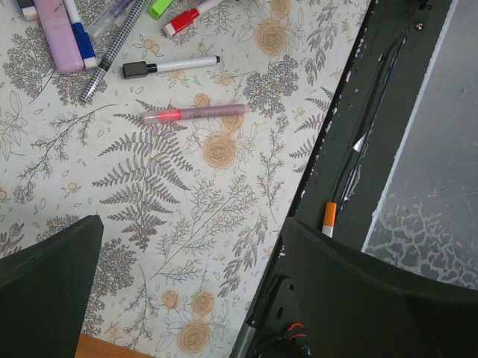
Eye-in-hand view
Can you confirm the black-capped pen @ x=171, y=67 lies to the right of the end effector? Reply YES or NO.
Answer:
NO
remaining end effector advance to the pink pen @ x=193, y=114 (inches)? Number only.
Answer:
7.5
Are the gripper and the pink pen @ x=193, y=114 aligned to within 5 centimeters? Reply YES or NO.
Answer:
NO
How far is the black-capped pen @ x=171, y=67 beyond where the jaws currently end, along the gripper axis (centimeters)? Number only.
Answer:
22.2
